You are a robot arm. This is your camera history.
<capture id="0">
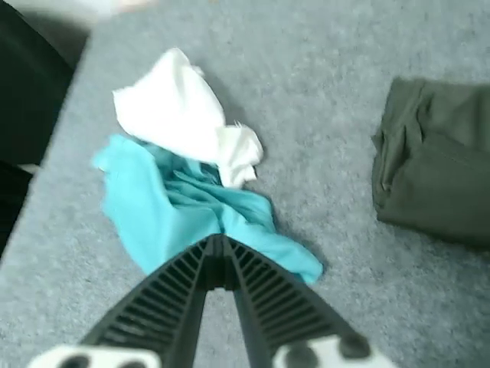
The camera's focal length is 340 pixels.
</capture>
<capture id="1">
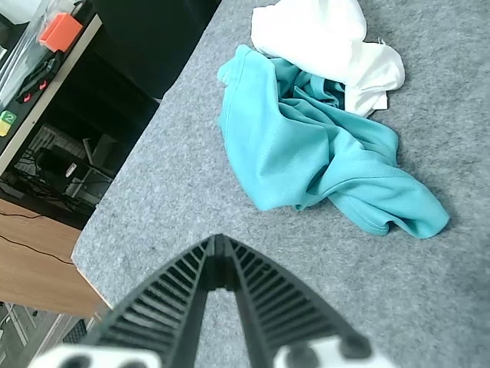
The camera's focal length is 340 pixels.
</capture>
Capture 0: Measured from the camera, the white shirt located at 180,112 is 13.5 inches away.
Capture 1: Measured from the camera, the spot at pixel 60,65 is 35.7 inches away.
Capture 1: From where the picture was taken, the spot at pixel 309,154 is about 9.4 inches away.
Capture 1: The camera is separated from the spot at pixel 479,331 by 7.5 inches.
